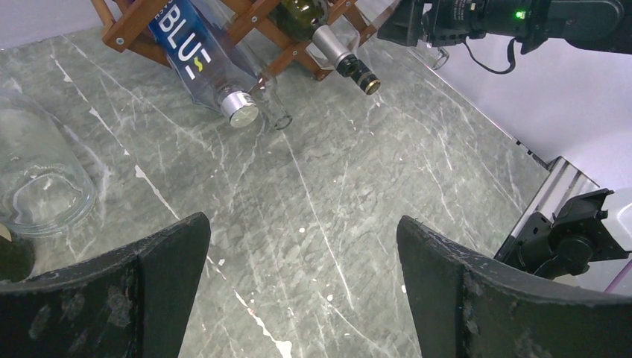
Question: Dragging a cursor across the photo from the left edge to the right edge, which would it pass first, the silver cap @ (238, 107) or the wine bottle @ (16, 246)?
Answer: The wine bottle

Question: Printed on a clear overhead transparency and flipped over, which side of the green bottle @ (299, 16) would the wine bottle @ (16, 246) show up on, right or left?
Answer: Right

